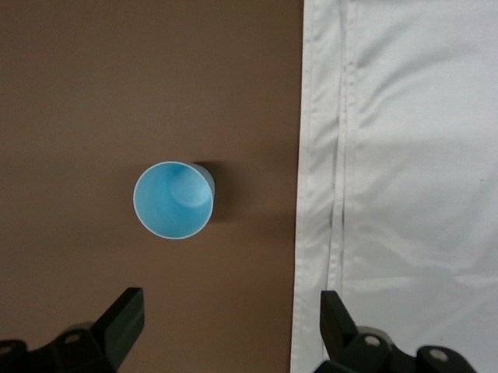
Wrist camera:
Which direction, left or right, aligns the end effector with the layered cloth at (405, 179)? Tell me briefly.
Answer: Confirmed: right.
How far left or right should I steer the arm to line up with the blue cup? Tell me briefly.
Answer: For the blue cup: 8.5 cm left.
Up-down offset from the TCP line to the blue cup, per the wrist camera? Tell me briefly.
Answer: Moving 3.3 cm up aligns it.
How far must I push the gripper forward so the fingertips line up with the blue cup? Tell me briefly.
Answer: Approx. 20.4 cm.
